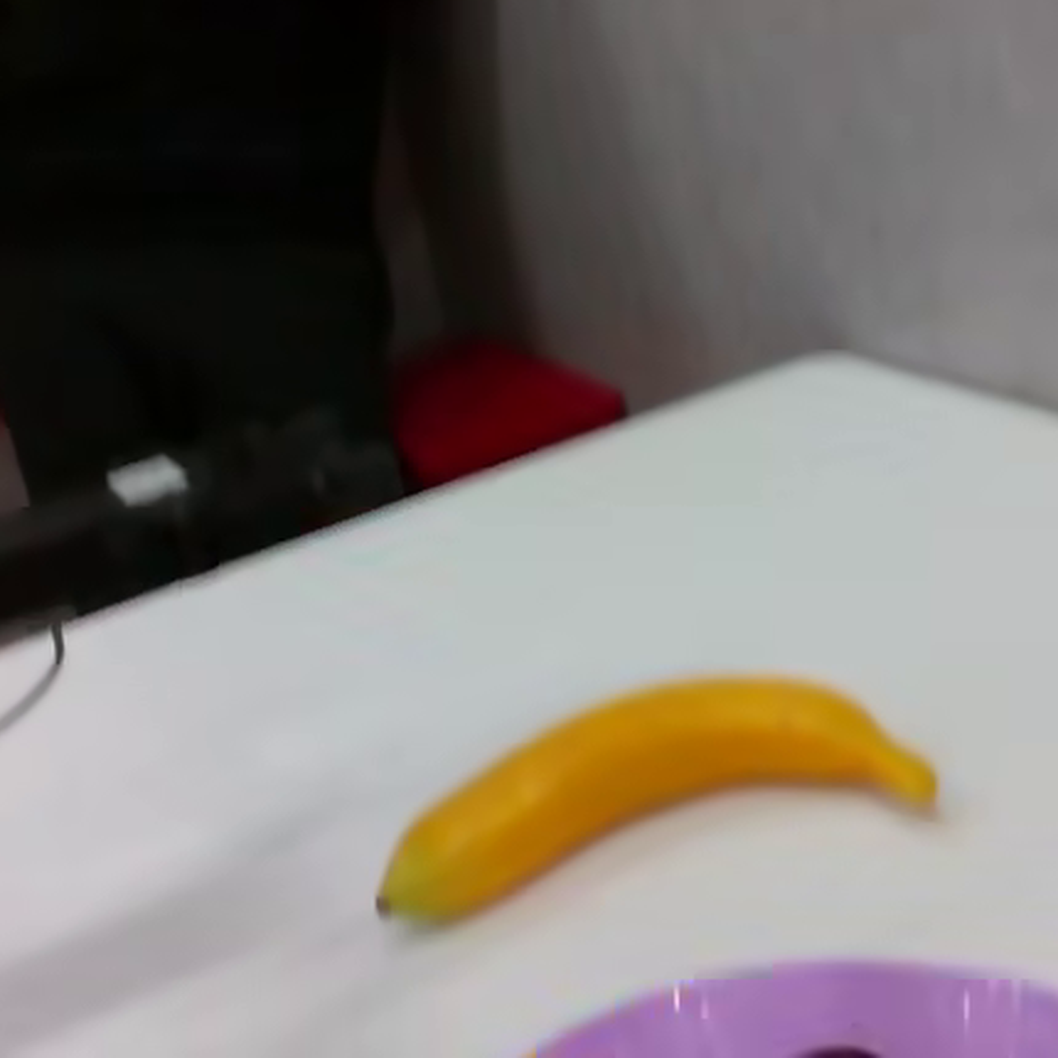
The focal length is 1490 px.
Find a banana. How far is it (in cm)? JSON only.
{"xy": [668, 744], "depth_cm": 52.7}
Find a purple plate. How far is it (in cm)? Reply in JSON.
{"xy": [805, 1010], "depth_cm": 36.1}
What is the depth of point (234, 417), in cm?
127.5
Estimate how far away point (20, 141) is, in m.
1.238
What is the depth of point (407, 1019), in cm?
46.4
